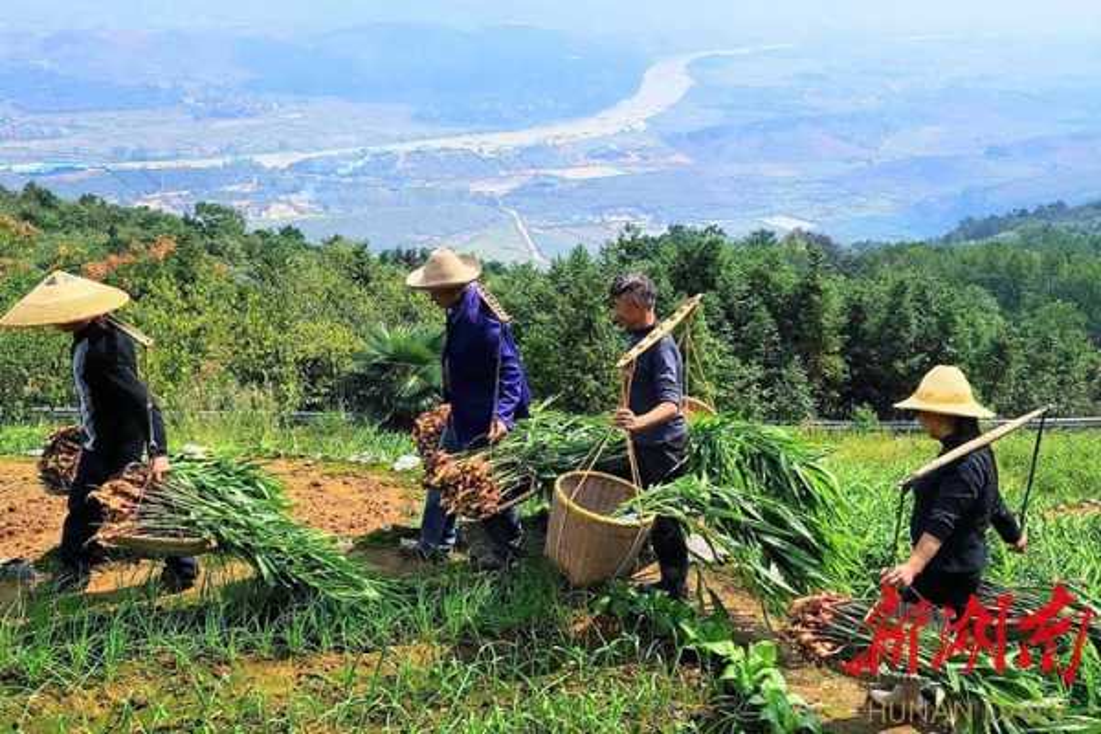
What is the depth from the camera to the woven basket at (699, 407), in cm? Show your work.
Edge pixels: (683, 411), (716, 411)
Actual size across the line of sight ≈ 18.3 cm
Size in pixels = 716 - 683 = 33 px
Focal length ≈ 1070 px
Depth = focal length * actual size / size in pixels = 1070 * 18.3 / 33 = 593.4 cm
